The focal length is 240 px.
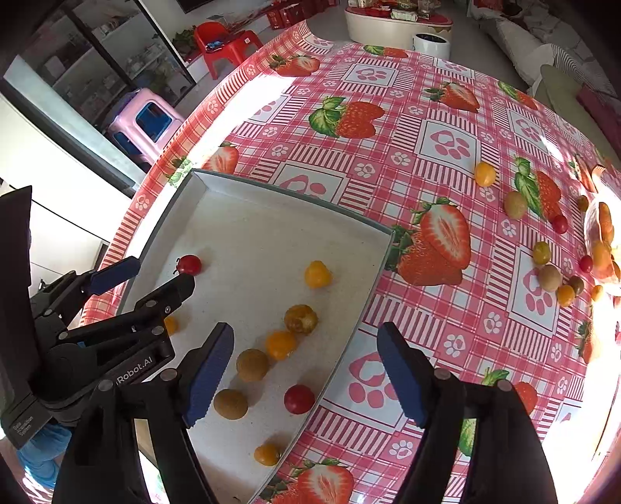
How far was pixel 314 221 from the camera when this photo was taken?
0.647 ft

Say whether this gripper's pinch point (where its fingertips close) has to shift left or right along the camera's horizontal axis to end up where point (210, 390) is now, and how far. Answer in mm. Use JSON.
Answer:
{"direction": "left", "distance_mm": 38}

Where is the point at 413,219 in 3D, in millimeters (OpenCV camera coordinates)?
(94, -39, 187)

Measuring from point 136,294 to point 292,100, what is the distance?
30.6 centimetres

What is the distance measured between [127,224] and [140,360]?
0.187 m

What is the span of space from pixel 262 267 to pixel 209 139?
18.6cm

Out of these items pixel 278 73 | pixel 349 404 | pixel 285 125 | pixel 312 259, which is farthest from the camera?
pixel 278 73

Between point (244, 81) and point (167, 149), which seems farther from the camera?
point (244, 81)

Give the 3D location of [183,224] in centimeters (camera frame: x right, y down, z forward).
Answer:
(-13.2, -4.4, 23.3)

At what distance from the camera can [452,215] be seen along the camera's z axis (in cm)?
17.8

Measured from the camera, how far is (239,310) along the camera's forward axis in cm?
19.3

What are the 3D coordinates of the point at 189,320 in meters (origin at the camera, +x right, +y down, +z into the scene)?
(-0.107, 0.052, 0.200)

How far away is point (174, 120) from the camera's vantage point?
3.479ft

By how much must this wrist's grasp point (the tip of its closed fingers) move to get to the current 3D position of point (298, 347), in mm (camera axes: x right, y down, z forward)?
(-6, 27, 45)

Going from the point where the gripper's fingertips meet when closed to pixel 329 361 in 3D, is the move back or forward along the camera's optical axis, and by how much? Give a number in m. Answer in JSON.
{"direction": "forward", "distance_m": 0.037}

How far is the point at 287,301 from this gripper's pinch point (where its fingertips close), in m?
0.060

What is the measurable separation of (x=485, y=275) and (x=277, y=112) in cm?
30.0

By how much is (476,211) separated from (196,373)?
237 mm

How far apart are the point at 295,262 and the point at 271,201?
6.0 centimetres

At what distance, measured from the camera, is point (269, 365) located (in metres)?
0.165

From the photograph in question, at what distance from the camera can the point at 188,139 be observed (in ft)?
0.762

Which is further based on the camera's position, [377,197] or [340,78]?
[340,78]

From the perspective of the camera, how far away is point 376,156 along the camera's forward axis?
21.2 cm

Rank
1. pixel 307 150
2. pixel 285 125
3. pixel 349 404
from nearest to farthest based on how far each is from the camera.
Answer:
pixel 349 404 → pixel 307 150 → pixel 285 125

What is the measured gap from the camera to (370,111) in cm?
23.4

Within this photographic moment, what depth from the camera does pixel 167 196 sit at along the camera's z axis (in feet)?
0.771

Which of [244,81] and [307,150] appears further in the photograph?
[244,81]
